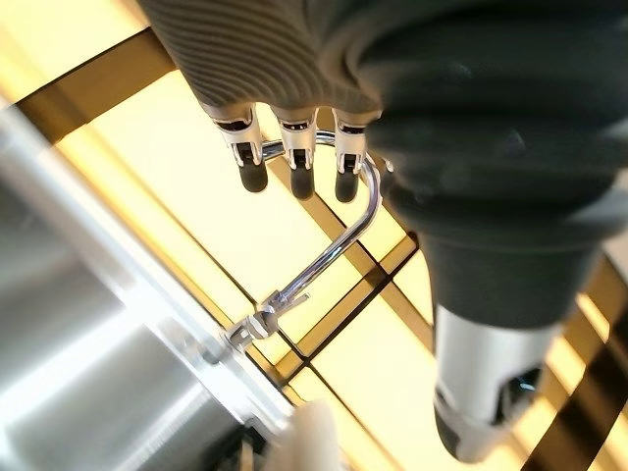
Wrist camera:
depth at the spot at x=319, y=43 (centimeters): 6.4
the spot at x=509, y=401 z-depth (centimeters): 8.0
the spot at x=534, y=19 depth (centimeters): 4.3
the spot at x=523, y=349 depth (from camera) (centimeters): 7.2
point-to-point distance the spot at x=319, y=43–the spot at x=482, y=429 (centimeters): 10.6
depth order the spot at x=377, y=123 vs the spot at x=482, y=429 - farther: spot at x=482, y=429
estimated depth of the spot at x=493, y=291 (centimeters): 6.7
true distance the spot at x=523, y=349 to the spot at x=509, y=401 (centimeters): 1.8
